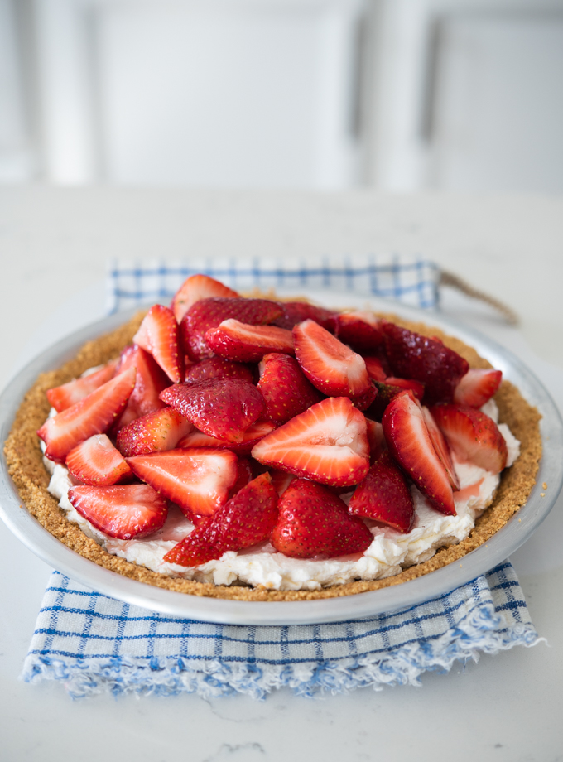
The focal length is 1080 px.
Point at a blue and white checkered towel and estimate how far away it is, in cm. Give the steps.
Position in the image: (292, 650)
Edge pixels: (205, 696), (421, 261)
Apparent size = √((421 - 205)² + (696 - 261)²) = 486 px
Physical size ≈ 19.4 cm
Distance from the camera = focal length × physical size / apparent size = 1080 × 19.4 / 486 = 43.1 cm
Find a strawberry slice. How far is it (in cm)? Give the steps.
Position in the image: (416, 451)
Edge pixels: (393, 398), (446, 514)
Apparent size = √((446 - 393)² + (514 - 398)²) = 128 px
Physical size ≈ 5.5 cm
Distance from the camera = focal length × physical size / apparent size = 1080 × 5.5 / 128 = 46.4 cm
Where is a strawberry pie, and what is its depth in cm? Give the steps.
Position in the image: (271, 449)
Edge pixels: (6, 449), (540, 453)
Apparent size = √((540 - 6)² + (453 - 449)²) = 534 px
Physical size ≈ 23.3 cm
Distance from the camera = focal length × physical size / apparent size = 1080 × 23.3 / 534 = 47.1 cm
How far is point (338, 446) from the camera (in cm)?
45.4
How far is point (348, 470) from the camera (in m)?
0.447
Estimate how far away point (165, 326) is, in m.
0.519
